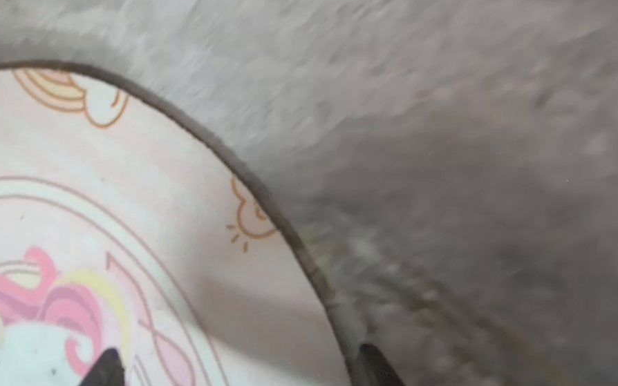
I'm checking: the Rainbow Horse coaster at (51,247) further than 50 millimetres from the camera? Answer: Yes.
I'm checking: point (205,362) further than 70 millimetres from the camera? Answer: Yes.
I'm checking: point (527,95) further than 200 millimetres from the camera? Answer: No.
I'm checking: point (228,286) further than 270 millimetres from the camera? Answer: No.
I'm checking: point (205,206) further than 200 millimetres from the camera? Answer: No.
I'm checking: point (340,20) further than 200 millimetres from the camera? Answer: No.
